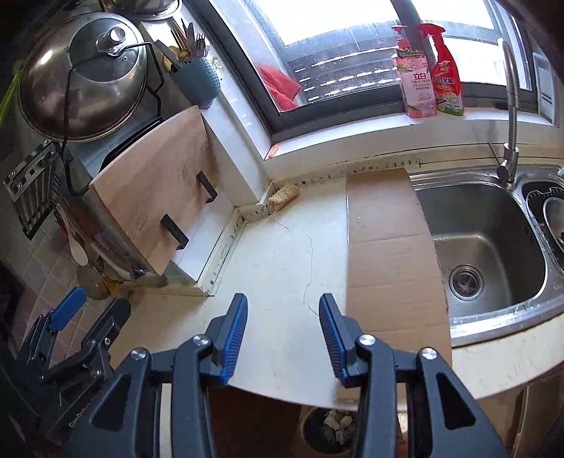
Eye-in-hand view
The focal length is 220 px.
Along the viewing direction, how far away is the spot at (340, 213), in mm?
roughly 472 millimeters
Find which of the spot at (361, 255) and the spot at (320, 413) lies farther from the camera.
the spot at (320, 413)
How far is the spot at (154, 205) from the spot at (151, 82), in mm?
roughly 290 millimeters
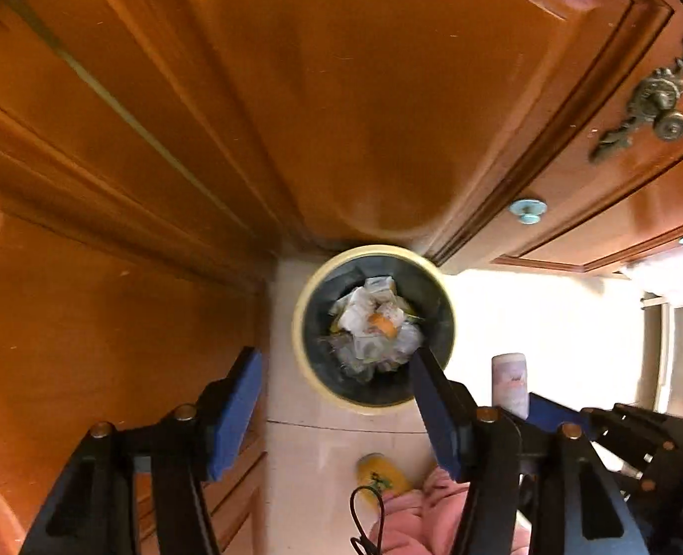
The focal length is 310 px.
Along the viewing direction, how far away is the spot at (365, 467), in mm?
roughly 547 millimeters
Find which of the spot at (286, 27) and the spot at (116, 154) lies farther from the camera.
the spot at (116, 154)
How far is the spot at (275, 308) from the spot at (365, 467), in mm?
roughly 387 millimeters
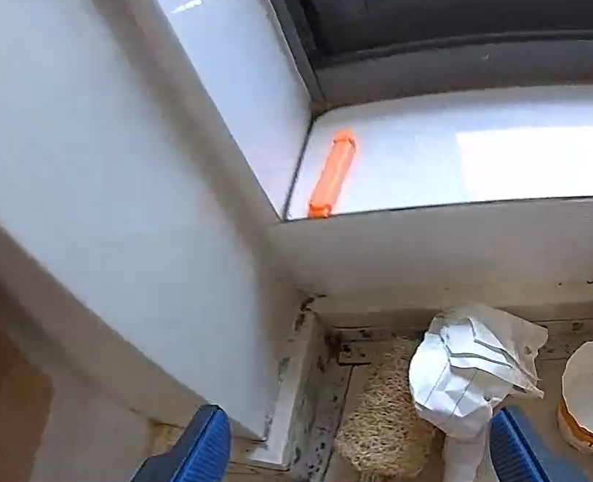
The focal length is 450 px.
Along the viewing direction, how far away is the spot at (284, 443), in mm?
roughly 244 millimeters
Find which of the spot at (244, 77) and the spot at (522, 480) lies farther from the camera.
the spot at (244, 77)
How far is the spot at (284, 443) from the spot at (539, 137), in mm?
roughly 232 millimeters
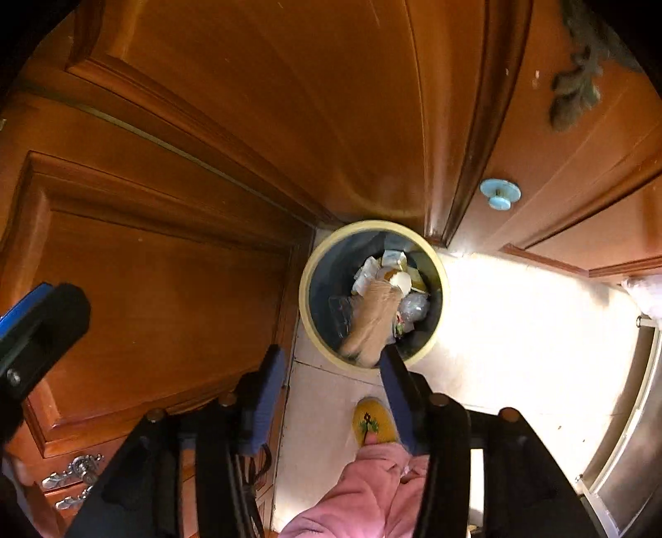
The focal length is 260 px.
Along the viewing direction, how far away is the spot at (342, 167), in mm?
roughly 234 millimeters
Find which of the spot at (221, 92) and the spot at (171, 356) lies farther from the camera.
the spot at (171, 356)
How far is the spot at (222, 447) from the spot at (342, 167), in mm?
roughly 244 millimeters
